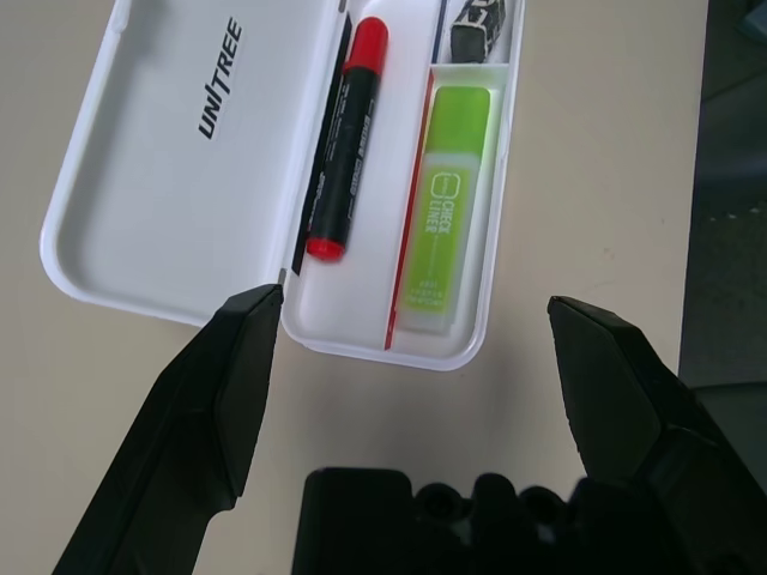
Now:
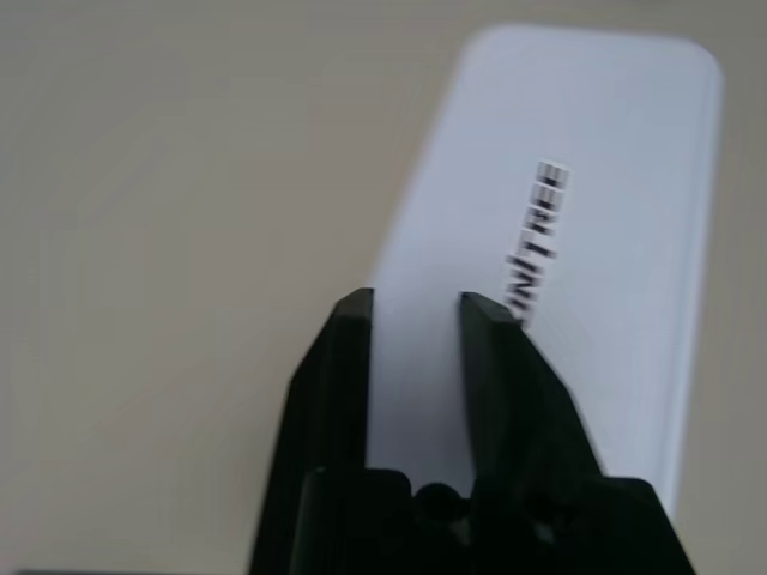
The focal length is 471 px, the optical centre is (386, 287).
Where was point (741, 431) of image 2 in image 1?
[540, 221]
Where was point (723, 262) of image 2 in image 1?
[529, 116]
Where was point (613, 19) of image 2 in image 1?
out of view
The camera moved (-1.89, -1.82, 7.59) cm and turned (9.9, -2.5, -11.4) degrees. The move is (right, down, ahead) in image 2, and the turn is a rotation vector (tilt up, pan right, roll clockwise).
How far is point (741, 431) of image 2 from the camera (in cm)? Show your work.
In image 1: (540, 221)
Lens distortion: small
With the camera's turn undone = (540, 221) rotated by (-9.9, 2.5, 11.4) degrees = (564, 336)
Shift in x = 564 - 741 = -177 px
Pixels from centre = 564 - 386 = 178 px
Depth = (focal length · move right - pixels from centre · move ahead) / shift = (471 · (-1.89) - 178 · 7.59) / (-177) = (-890.19 - 1351.02) / (-177) = -2241.21 / (-177) = 12.7 cm
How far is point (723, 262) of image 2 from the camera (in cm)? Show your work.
In image 1: (529, 116)
Lens distortion: small
With the camera's turn undone = (529, 116) rotated by (-9.9, 2.5, 11.4) degrees = (568, 233)
Shift in x = 568 - 723 = -155 px
Pixels from centre = 568 - 386 = 182 px
Depth = (focal length · move right - pixels from centre · move ahead) / shift = (471 · (-1.89) - 182 · 7.59) / (-155) = (-890.19 - 1381.38) / (-155) = -2271.57 / (-155) = 14.7 cm
